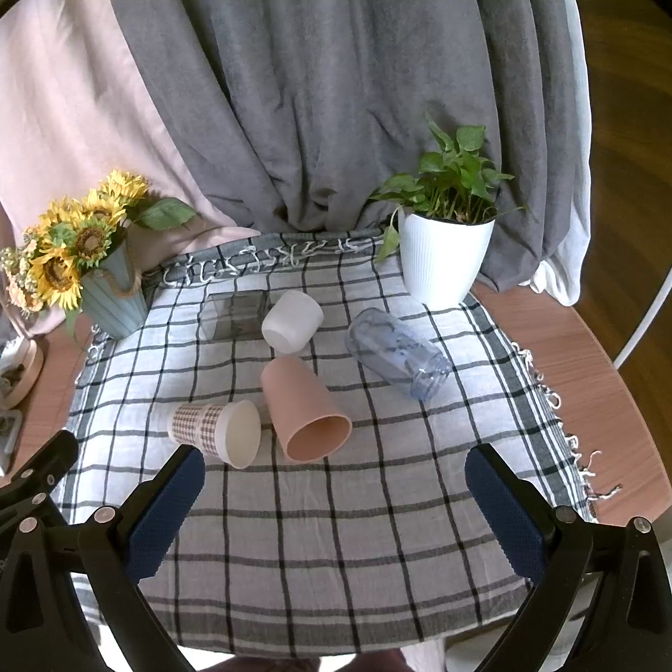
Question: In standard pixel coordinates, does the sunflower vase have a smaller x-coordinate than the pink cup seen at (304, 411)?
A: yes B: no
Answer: A: yes

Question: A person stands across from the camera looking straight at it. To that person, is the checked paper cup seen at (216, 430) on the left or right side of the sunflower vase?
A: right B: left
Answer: B: left

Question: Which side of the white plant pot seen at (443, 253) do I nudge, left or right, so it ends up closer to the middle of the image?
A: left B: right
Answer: B: right

